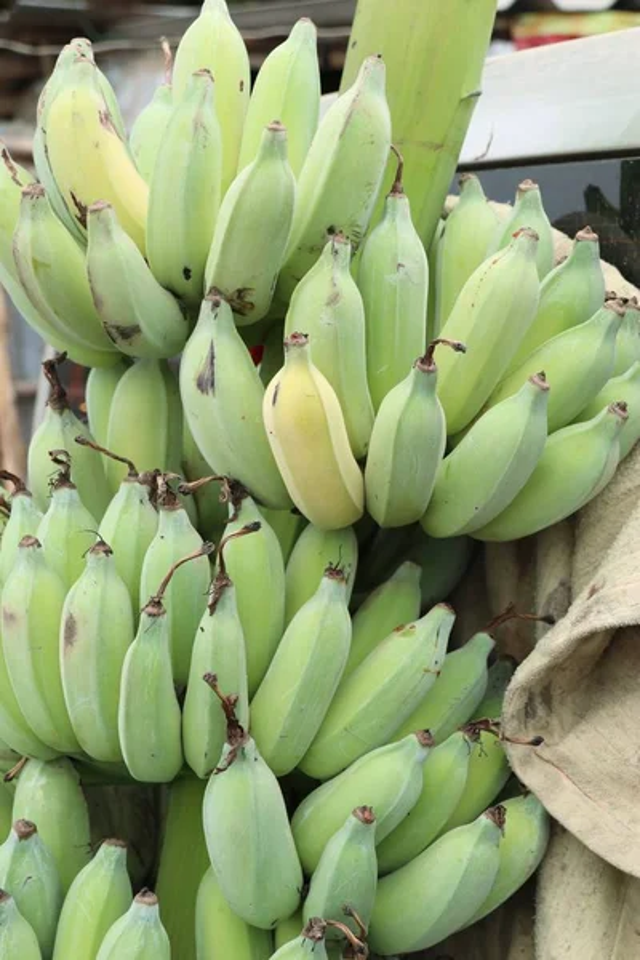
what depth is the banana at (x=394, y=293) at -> 97.4 centimeters.
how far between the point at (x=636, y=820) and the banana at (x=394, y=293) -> 29.5 centimeters.
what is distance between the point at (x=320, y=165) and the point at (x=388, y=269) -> 6.3 centimeters.
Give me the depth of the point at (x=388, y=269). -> 97.4 centimeters.
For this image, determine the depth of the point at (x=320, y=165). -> 96.9 centimeters.
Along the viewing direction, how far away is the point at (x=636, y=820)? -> 95.6 centimeters.
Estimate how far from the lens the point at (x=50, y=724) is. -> 97.5 centimeters.
